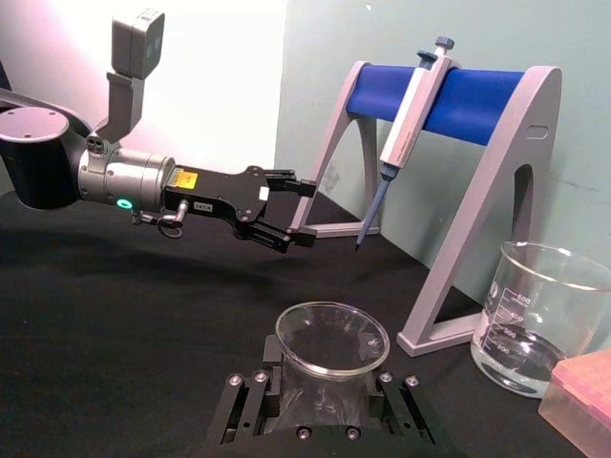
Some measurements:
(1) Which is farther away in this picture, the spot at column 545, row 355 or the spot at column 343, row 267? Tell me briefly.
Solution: The spot at column 343, row 267, I'd say.
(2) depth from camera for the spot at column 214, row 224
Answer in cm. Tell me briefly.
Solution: Its depth is about 60.9 cm.
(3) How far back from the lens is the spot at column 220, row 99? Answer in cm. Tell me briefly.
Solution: Around 100.2 cm.
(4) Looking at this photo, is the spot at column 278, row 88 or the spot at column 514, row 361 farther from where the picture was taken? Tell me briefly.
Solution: The spot at column 278, row 88 is further.
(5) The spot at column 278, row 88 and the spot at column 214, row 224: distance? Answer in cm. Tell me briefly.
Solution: Best guess: 57.9 cm.
